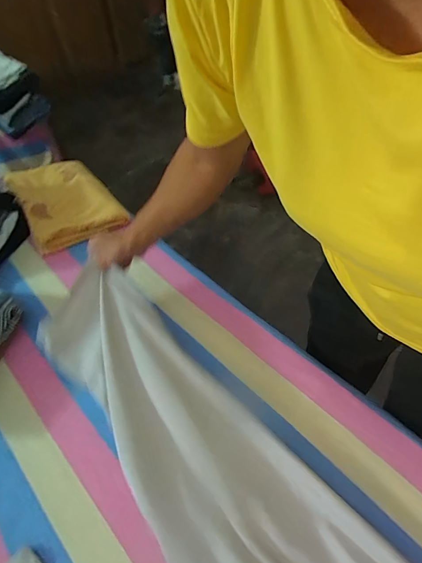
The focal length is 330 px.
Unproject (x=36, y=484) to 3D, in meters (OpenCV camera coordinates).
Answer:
(-0.254, 0.296, 0.474)

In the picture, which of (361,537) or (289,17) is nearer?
(289,17)

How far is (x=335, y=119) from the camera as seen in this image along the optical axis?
0.203 m

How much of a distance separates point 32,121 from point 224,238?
921 mm

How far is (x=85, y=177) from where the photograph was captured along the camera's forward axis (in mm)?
899

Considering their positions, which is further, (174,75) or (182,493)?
(174,75)

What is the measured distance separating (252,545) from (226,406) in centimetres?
17.2

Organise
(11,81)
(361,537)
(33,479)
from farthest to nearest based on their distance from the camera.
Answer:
(11,81) → (33,479) → (361,537)

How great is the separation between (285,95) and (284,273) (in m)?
1.237

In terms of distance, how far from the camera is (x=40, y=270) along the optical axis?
769 mm

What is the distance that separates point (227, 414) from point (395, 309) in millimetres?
282

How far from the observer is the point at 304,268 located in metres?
1.422

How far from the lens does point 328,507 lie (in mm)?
431

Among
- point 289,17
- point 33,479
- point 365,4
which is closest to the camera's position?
point 365,4

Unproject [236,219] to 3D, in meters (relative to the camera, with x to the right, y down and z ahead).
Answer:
(0.114, -0.271, 1.482)

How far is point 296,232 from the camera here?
1.494 m

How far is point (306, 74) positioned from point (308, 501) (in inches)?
19.04

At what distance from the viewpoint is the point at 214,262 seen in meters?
1.400

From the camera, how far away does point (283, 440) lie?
1.602 feet

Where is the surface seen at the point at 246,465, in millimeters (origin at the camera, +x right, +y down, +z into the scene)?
(49, 259, 460)

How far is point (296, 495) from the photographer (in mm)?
443

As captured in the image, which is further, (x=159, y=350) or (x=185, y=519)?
(x=159, y=350)

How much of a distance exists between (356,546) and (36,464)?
1.486 ft
